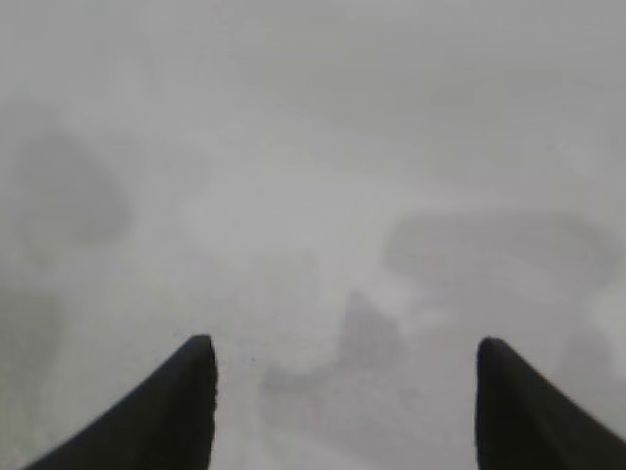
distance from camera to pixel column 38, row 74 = 35.6 centimeters
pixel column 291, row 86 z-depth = 30.9 centimeters
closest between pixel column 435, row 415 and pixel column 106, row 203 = Pixel column 435, row 415
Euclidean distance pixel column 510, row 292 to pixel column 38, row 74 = 27.7 centimeters
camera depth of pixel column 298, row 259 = 27.1 centimeters
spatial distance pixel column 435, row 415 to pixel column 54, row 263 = 19.5 centimeters
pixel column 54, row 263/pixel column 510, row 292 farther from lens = Pixel column 54, row 263
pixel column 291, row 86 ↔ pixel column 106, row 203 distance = 10.8 centimeters
